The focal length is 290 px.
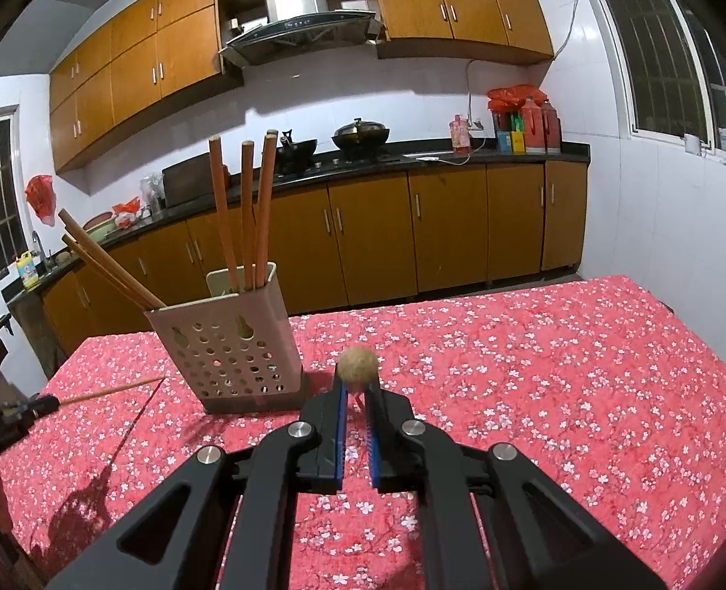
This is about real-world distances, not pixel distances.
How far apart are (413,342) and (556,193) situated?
1.568 m

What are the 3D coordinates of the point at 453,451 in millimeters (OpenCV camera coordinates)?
(24, 42, 68)

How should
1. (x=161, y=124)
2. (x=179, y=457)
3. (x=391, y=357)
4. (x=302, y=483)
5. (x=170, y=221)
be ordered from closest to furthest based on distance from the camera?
(x=302, y=483) < (x=179, y=457) < (x=391, y=357) < (x=170, y=221) < (x=161, y=124)

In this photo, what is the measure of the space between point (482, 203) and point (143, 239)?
1.866 metres

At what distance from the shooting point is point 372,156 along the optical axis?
4.907 feet

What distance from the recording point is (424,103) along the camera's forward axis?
1603 millimetres

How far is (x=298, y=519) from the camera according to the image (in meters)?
0.179

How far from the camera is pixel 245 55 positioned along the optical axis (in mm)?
1177

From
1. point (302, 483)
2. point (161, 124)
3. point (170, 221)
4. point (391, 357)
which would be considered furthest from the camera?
point (161, 124)

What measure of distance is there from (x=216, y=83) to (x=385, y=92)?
3.477 feet

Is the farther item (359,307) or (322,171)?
(359,307)

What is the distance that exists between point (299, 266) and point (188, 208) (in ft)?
2.336

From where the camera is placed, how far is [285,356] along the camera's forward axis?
0.868 feet

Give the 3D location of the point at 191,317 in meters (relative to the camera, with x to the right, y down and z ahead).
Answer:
(-0.151, 0.020, 0.228)

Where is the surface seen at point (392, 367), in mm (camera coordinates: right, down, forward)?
(34, 83, 334)

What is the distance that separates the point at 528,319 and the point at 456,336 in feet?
0.378

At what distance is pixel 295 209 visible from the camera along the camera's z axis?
4.386 feet

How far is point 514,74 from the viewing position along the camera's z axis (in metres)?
1.477

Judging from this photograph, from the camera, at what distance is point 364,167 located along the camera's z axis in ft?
4.259

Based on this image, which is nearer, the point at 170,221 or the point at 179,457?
the point at 179,457

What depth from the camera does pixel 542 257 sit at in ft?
5.036

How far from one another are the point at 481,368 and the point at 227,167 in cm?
195.0
